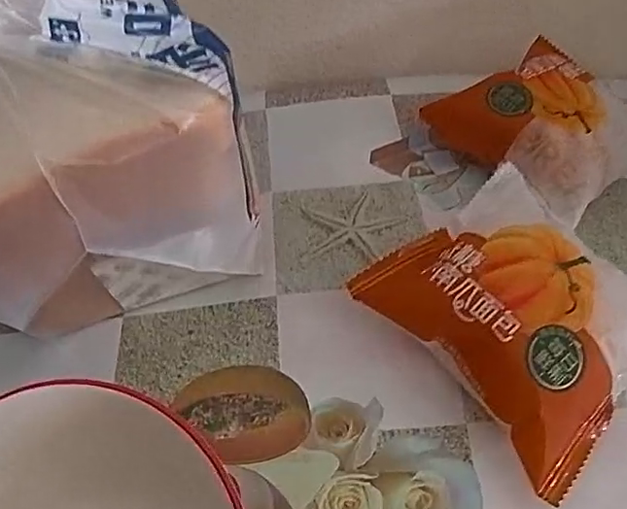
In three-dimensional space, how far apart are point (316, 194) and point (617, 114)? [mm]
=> 150
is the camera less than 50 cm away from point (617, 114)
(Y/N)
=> Y
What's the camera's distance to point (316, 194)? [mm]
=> 277
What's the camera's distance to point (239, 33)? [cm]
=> 31.1
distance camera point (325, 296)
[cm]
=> 23.9
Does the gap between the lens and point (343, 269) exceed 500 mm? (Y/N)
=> N
